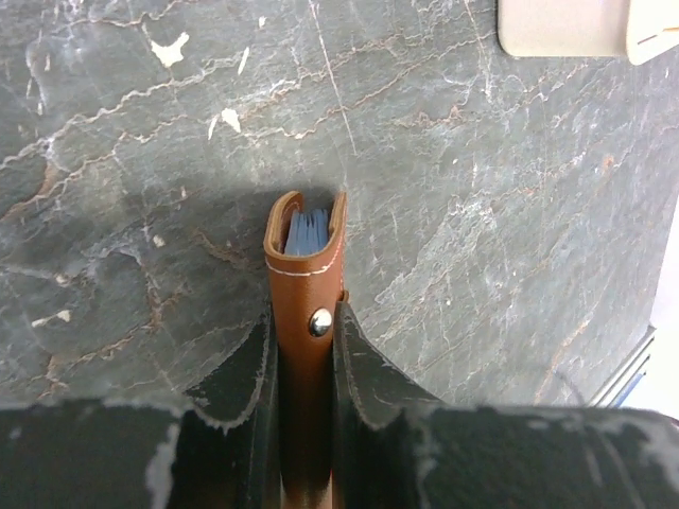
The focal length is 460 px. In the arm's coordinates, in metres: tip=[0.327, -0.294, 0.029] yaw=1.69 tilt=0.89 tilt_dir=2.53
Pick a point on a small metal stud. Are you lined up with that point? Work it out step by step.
Small metal stud: pixel (320, 320)
Spot straight below the gripper: (271, 296)
Offset right in the image ≈ -0.023 m, after correcting for the viewing angle (in raw pixels, the point is right of the landing spot)
Offset up in the image ≈ 0.014 m, after correcting for the viewing angle (in raw pixels, the point is below the landing spot)
Image right, in the arm's axes = (cos(yaw), sin(yaw)) = (cos(1.69), sin(1.69)) = (-0.119, 0.993)
Image up, in the arm's axes = (-sin(yaw), cos(yaw)) = (-0.993, -0.119)
Move = offset right × image right + offset up × image up = -0.023 × (-0.119, 0.993) + 0.014 × (-0.993, -0.119) = (-0.011, -0.025) m
Goal = tip + move = (0.327, -0.294) + (-0.011, -0.025) = (0.316, -0.319) m
Length of the move = √((-0.011)² + (-0.025)²) = 0.027 m
Lined up (within 0.02 m)? 0.027 ≥ 0.02, so no
